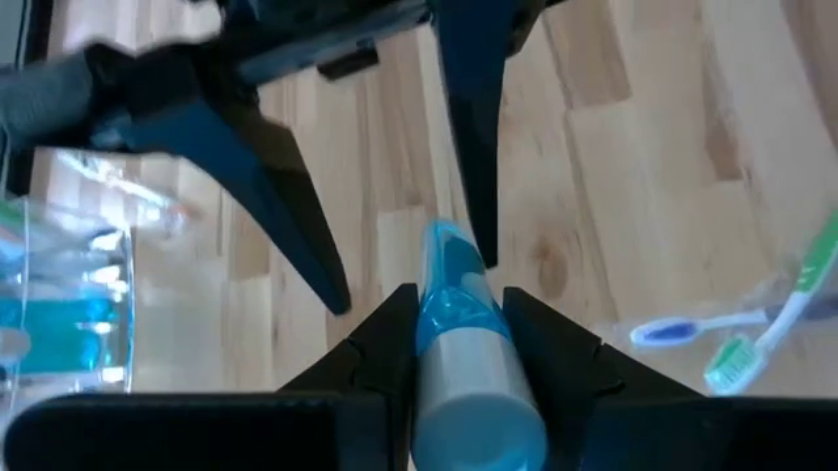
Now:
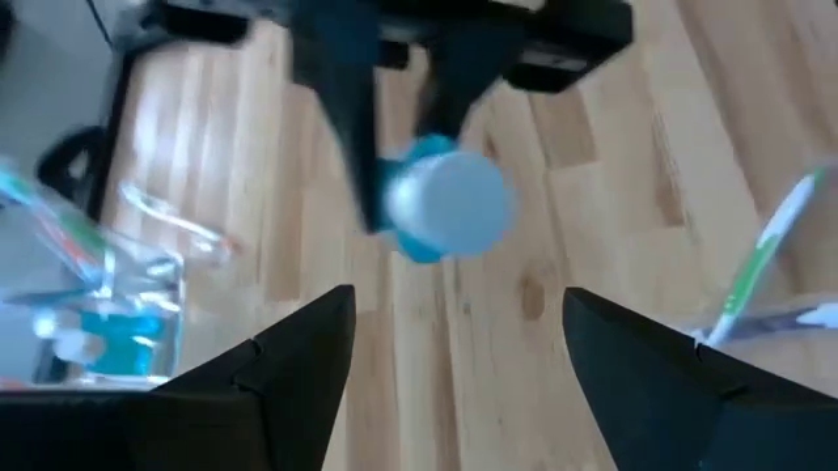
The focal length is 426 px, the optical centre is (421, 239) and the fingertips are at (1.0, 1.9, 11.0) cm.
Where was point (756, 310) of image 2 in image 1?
[834, 287]
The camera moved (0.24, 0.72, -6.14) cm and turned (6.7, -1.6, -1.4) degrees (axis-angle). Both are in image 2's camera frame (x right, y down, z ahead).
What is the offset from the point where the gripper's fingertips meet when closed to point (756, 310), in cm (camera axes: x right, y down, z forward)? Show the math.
In image 1: (834, 287)
Lens distortion: small
With the camera's turn undone = (834, 287) rotated by (-6.7, 1.6, 1.4) degrees = (865, 351)
Disparity in x = 865 - 756 = 109 px
Pixels from centre = 865 - 421 = 444 px
Depth = (focal length × move right - pixels from centre × move ahead) / disparity = (426 × 0.24 - 444 × (-6.14)) / 109 = (102.24 - (-2726.16)) / 109 = 2828.4 / 109 = 25.9 cm
Right of the camera ≈ 20.7 cm
Down from the camera ≈ 4.5 cm
From the fingertips = (right, down, depth) - fingertips = (20.7, 4.5, 25.9) - (1.0, 1.9, 11.0) = (19.7, 2.6, 14.9) cm
Between the fingers? no
